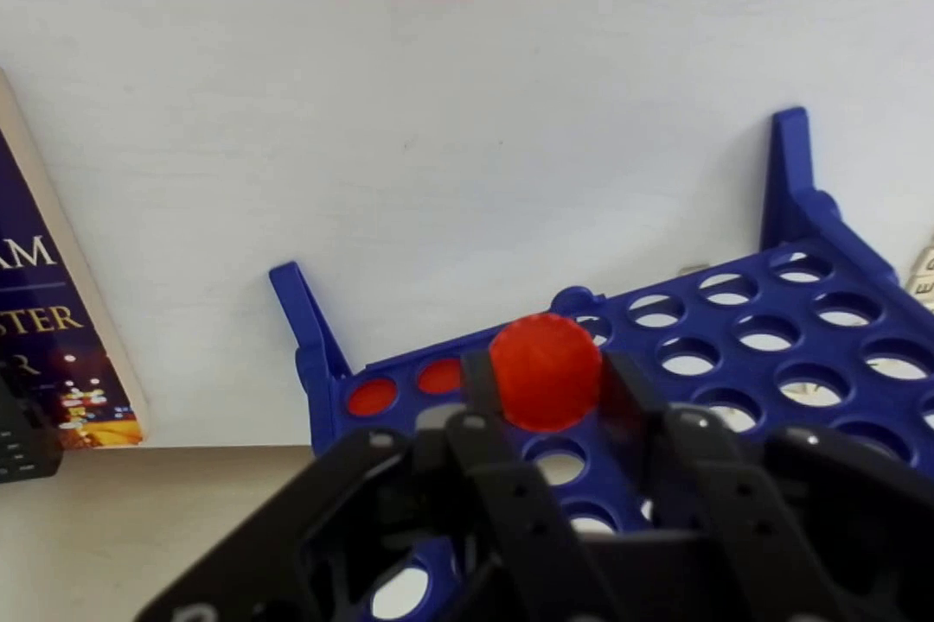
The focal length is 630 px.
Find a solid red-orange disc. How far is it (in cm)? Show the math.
Pixel: (546, 357)
Opposite edges: (535, 315), (563, 428)
Apparent size = sqrt((563 - 535)^2 + (428 - 315)^2) = 116 px
Physical size: about 3.0 cm
Depth = focal length * physical size / apparent size = 630 * 3.0 / 116 = 16.3 cm
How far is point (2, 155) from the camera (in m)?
0.239
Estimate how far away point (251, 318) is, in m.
0.339
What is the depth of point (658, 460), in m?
0.128
